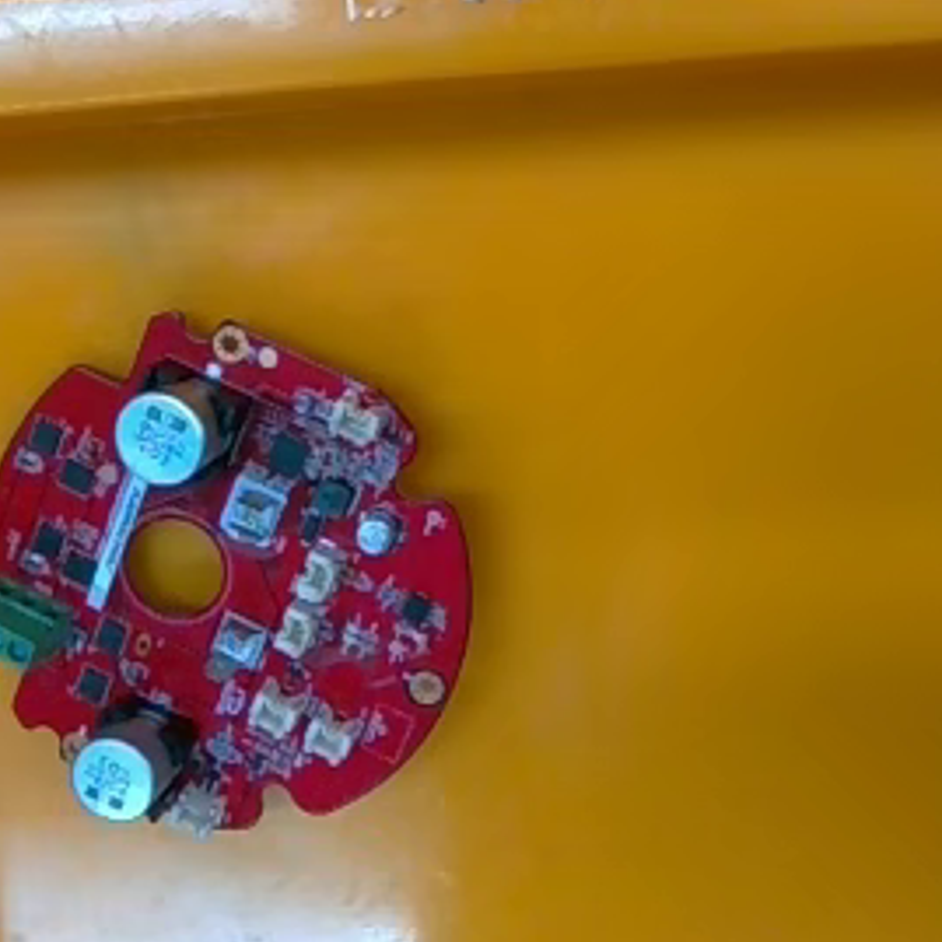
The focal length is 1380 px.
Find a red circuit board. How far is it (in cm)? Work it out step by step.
Position in the image: (386, 656)
Endpoints: (0, 467), (451, 693)
Size in the image = sqrt((451 - 0)**2 + (693 - 467)**2) = 504 px
Physical size ~ 9.1 cm
Depth = focal length * physical size / size in the image = 1380 * 9.1 / 504 = 24.9 cm
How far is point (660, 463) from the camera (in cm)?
24.7
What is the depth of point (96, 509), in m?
0.25
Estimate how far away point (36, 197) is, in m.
0.24
